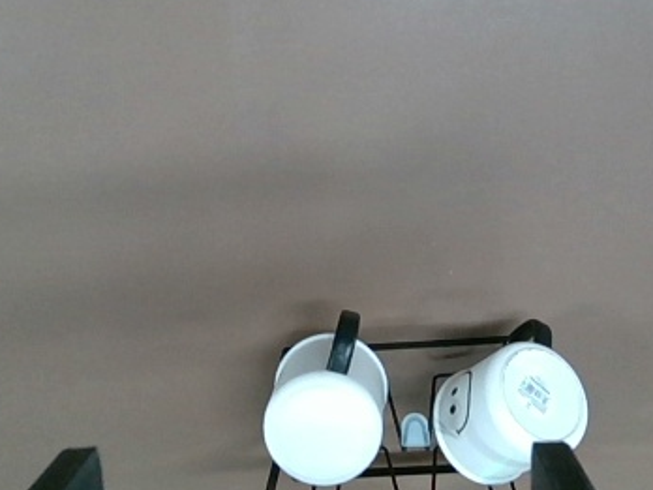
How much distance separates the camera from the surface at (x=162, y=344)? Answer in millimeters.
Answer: Looks like 682 mm.
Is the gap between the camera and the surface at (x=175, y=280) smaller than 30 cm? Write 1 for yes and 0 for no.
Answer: 0
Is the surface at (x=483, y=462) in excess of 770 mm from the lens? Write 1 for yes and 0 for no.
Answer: 0
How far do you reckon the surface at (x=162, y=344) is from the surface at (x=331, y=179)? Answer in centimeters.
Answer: I get 21.9 cm.
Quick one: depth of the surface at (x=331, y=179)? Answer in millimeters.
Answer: I'd say 629 mm.
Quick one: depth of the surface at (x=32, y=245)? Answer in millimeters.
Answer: Its depth is about 664 mm.
